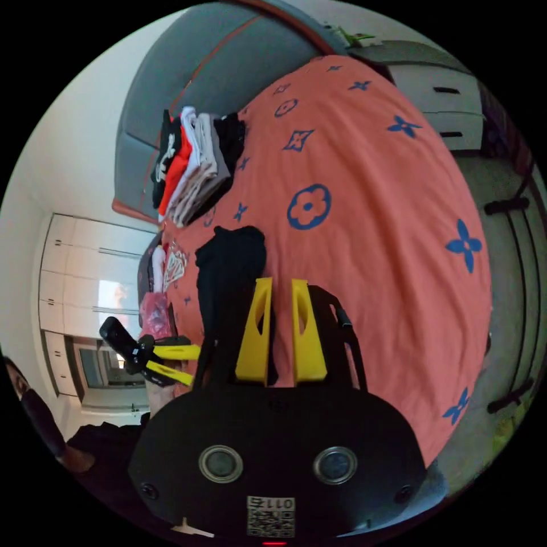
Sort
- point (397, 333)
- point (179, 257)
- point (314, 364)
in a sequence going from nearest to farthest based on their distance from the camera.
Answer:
point (314, 364) → point (397, 333) → point (179, 257)

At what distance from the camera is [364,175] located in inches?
6.29

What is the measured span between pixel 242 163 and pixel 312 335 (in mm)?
495

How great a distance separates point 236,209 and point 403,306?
383mm

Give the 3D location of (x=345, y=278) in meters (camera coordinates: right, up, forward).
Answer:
(0.081, 0.000, 0.175)

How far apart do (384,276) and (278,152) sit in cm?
32.3

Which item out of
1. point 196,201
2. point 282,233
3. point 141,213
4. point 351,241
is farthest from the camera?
point 141,213

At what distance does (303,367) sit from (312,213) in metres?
0.206

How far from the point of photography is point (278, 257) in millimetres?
254

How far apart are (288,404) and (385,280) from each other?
151 millimetres

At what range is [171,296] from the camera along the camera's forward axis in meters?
0.763

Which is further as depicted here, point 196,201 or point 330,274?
point 196,201

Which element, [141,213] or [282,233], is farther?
[141,213]

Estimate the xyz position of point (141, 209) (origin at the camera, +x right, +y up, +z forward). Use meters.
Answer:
(-1.423, 0.728, 1.266)

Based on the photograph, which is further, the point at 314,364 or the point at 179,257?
the point at 179,257

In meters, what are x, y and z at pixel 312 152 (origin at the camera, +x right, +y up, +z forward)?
(0.065, 0.216, 0.222)

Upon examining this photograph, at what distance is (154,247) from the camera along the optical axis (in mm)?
999

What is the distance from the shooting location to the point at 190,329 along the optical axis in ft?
1.694

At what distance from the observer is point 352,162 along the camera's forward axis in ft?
0.563

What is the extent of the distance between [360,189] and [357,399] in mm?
211

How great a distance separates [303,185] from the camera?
231 mm

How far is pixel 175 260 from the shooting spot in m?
0.707

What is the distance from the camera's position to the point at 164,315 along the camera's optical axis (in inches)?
31.19
